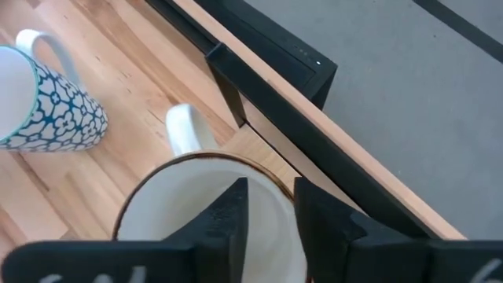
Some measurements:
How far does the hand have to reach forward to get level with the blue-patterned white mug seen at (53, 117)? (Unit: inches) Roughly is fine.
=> ~5 inches
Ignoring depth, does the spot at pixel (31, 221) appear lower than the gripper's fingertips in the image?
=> yes
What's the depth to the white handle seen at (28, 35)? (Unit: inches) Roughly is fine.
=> ~9 inches
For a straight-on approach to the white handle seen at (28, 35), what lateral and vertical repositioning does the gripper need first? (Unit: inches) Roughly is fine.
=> 8 inches to the left / 3 inches up
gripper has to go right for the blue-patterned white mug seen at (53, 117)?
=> no
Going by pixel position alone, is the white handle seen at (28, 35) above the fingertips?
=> yes
